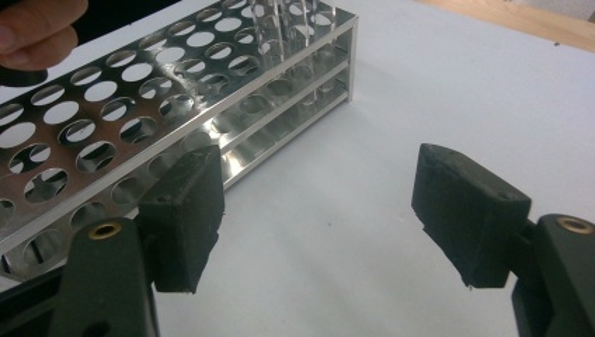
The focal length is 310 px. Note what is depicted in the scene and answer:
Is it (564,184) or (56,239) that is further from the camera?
(564,184)

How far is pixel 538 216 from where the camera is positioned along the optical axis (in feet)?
0.607

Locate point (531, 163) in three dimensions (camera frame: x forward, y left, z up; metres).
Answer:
(0.209, -0.161, 0.003)

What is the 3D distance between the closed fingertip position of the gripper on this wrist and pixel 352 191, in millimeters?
100

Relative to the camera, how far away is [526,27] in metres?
0.340

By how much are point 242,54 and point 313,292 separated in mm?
148

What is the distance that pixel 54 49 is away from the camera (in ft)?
0.513

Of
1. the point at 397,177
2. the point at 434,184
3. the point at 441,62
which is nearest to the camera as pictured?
the point at 434,184

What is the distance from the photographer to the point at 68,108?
0.561 ft

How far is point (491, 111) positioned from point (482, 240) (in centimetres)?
21.0

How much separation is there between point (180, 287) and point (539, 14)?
467mm

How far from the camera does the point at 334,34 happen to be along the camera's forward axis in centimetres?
20.1

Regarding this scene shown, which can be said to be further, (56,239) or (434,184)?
(56,239)

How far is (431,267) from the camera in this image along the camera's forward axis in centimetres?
17.3

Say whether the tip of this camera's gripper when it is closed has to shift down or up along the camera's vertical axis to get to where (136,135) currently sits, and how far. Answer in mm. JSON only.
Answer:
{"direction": "up", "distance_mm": 23}

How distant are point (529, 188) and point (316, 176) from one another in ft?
0.458

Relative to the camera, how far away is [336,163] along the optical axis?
0.223m

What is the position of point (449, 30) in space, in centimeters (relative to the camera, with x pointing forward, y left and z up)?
(31.5, -15.9, 14.4)

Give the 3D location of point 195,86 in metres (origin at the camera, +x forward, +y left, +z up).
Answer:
(0.173, 0.058, 0.047)

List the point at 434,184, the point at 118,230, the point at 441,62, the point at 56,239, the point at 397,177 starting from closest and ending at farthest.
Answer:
the point at 118,230 → the point at 434,184 → the point at 56,239 → the point at 397,177 → the point at 441,62

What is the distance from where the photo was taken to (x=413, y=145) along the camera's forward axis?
8.96 inches

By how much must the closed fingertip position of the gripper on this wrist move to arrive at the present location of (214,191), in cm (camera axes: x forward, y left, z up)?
(-2.2, 3.3, 0.0)

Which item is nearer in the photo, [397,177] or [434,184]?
[434,184]

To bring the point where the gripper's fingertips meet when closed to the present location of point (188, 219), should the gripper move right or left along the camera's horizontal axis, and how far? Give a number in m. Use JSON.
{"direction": "left", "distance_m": 0.035}

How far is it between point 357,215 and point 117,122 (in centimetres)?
14.9

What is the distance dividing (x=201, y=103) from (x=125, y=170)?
51 millimetres

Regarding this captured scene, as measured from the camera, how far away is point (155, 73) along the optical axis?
183mm
